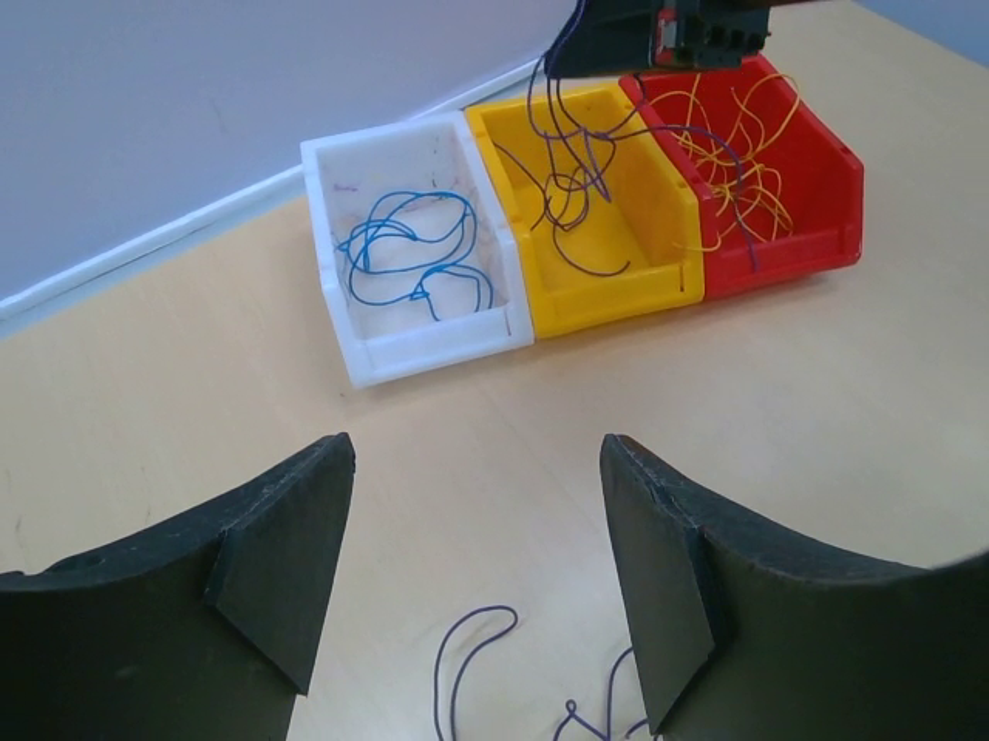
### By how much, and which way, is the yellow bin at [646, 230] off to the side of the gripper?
11.5 cm to the right

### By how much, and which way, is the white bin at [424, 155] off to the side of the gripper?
4.9 cm to the left

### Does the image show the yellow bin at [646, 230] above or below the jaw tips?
above

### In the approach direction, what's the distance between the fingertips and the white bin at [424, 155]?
33.4 cm

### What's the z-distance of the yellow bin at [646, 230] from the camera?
44.3 cm

